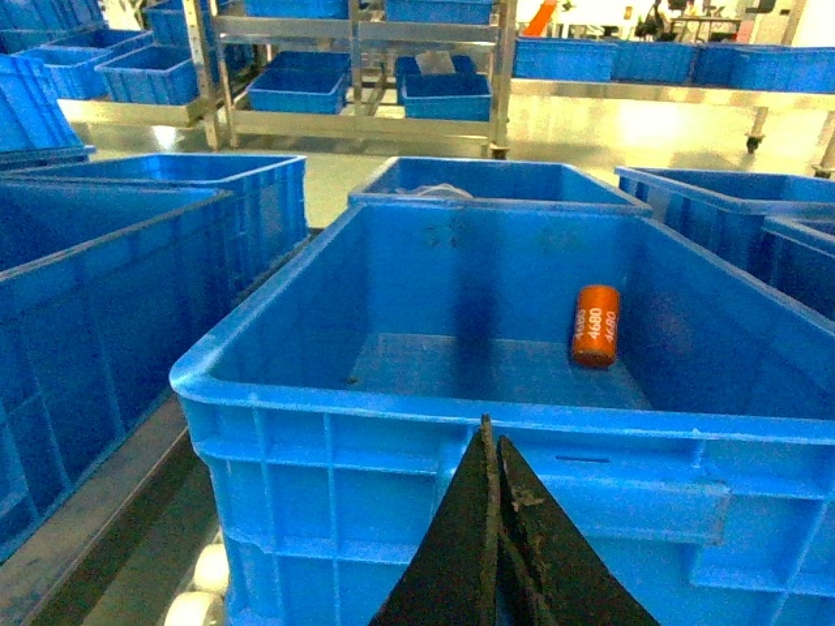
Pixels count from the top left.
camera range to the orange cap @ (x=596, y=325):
55.4 centimetres
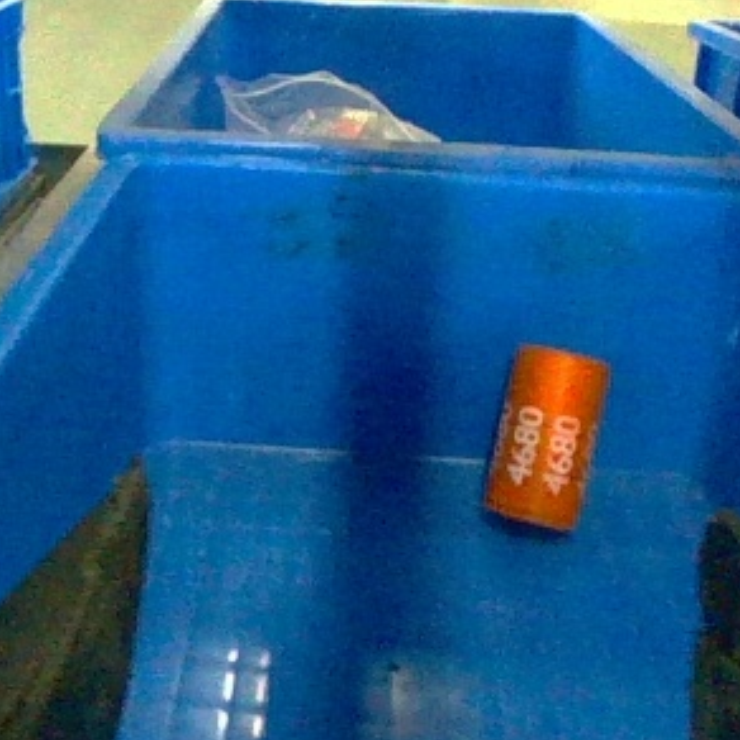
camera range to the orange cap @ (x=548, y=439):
45.7 centimetres
